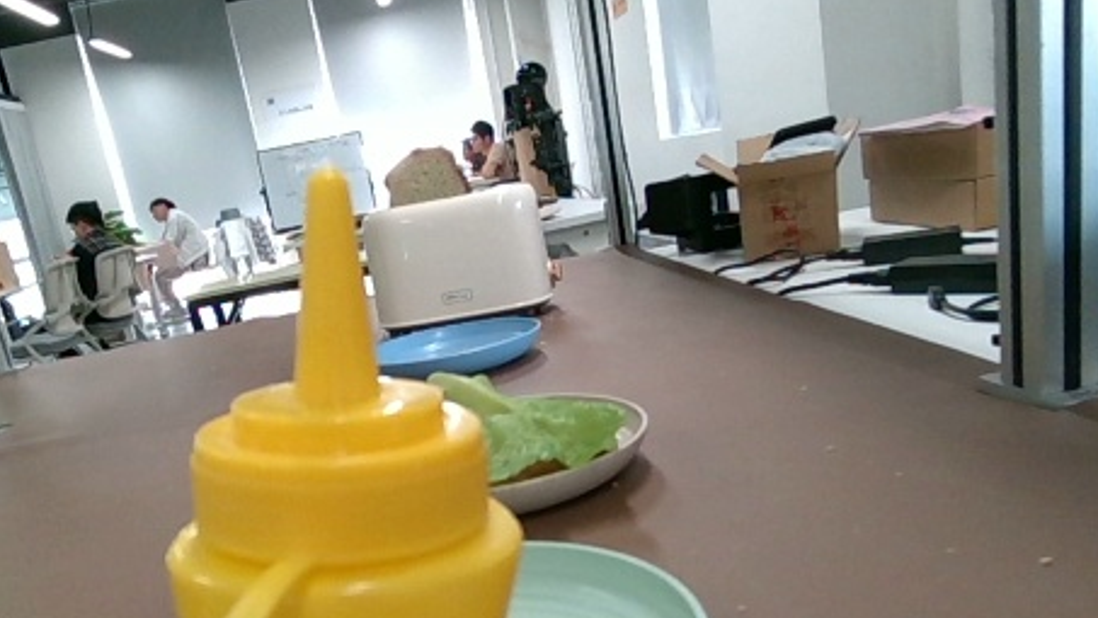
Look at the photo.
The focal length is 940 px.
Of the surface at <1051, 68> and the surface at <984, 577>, the surface at <984, 577> is lower.
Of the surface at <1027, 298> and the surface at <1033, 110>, the surface at <1027, 298> is lower.
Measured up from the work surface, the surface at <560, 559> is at 0.024 meters.
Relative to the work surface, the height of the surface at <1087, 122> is 0.159 meters.
